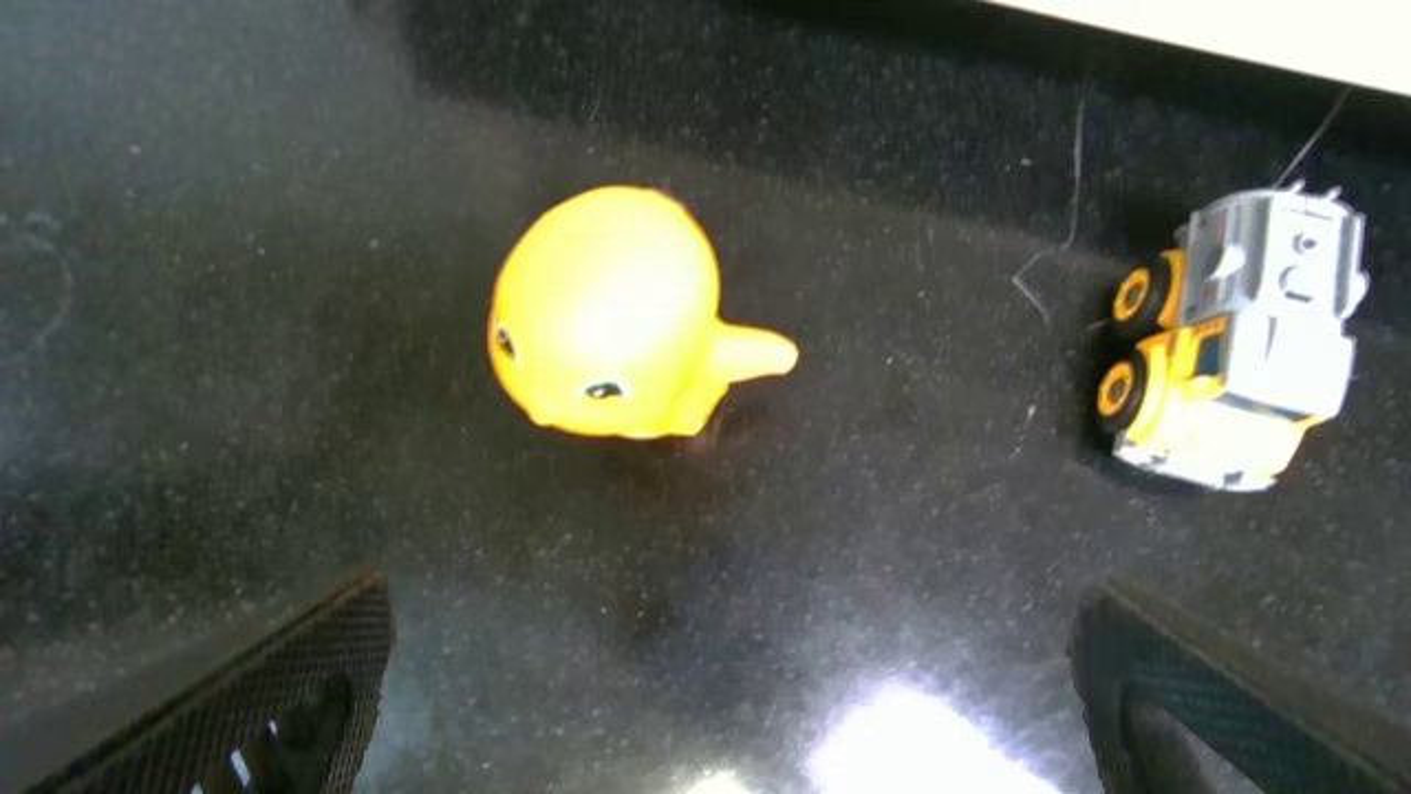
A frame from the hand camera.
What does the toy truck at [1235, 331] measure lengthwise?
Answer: 4.3 inches
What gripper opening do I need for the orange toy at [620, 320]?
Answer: 2.7 inches
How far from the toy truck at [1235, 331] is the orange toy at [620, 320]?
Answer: 8.5 inches
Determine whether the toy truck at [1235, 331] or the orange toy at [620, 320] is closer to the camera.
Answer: the orange toy
